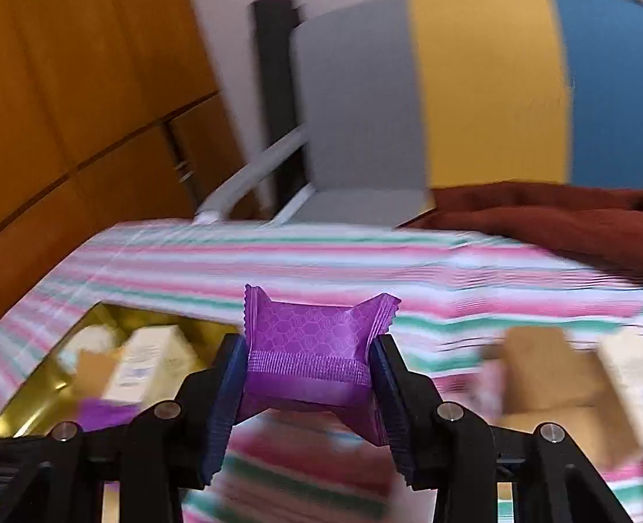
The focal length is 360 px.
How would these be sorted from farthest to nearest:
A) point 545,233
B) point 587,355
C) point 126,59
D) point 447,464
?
1. point 126,59
2. point 545,233
3. point 587,355
4. point 447,464

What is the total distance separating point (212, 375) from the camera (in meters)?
0.092

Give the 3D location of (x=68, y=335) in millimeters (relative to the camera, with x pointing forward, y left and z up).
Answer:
(375, 333, -102)

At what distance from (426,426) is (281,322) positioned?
0.210 ft

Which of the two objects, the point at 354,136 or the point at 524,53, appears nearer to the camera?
the point at 524,53

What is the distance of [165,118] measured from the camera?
111.5 centimetres

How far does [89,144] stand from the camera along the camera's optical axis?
860 mm

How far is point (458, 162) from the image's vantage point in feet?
2.769

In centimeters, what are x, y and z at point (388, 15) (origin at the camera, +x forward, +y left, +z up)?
(75.2, -18.3, 63.5)

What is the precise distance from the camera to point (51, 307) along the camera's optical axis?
0.547m

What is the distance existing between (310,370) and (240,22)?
141.3cm

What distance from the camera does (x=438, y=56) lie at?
74.0cm

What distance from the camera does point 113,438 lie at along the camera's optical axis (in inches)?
2.63

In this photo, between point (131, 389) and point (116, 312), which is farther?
point (116, 312)

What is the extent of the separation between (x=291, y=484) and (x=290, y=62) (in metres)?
1.128

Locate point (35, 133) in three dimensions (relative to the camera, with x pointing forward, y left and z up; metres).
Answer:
(0.690, 0.781, 0.344)

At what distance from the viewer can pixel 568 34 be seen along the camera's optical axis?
55.7 cm

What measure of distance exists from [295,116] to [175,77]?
51.2cm

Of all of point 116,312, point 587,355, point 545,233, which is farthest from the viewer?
point 116,312

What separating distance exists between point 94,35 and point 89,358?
104.8 cm

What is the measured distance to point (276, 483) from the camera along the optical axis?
23.3 cm

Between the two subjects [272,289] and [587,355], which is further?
[272,289]

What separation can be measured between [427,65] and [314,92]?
340mm
